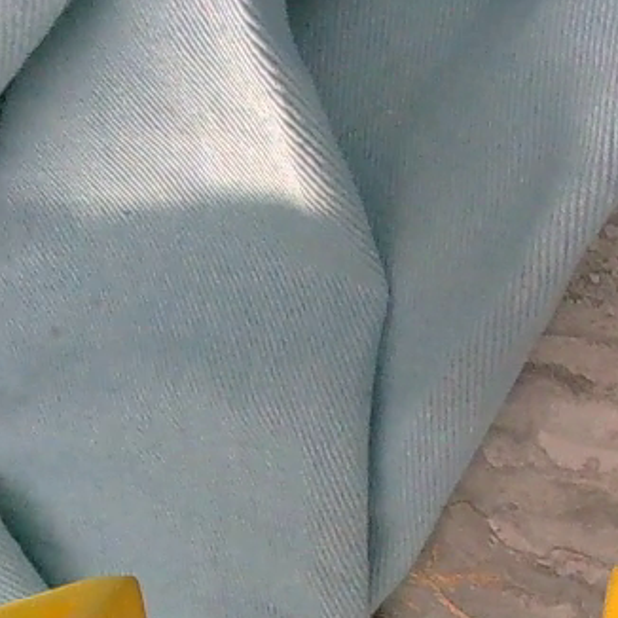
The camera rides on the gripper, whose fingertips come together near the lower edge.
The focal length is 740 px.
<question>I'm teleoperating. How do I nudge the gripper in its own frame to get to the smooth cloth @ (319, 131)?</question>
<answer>9 mm to the left; 47 mm up; 66 mm forward</answer>
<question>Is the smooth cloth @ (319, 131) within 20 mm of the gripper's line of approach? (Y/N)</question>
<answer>N</answer>
